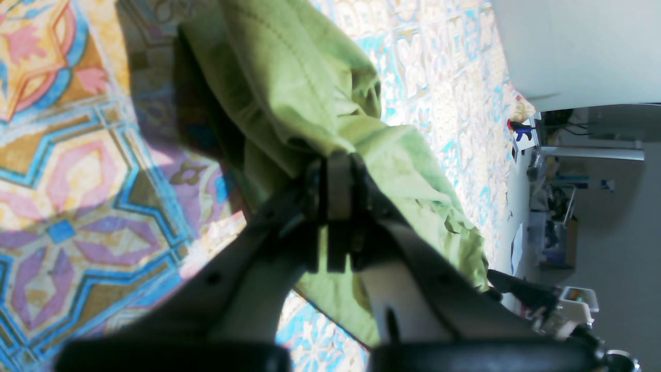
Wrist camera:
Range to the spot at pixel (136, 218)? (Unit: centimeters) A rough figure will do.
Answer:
Roughly 14 cm from the viewpoint.
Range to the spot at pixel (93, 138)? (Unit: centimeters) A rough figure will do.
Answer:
Roughly 12 cm from the viewpoint.
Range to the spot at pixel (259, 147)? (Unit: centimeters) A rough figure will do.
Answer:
Roughly 14 cm from the viewpoint.
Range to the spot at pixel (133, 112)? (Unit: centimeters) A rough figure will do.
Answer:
Roughly 14 cm from the viewpoint.
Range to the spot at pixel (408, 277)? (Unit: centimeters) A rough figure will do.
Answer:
Roughly 7 cm from the viewpoint.
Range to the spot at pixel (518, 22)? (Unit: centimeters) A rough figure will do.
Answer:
Roughly 62 cm from the viewpoint.
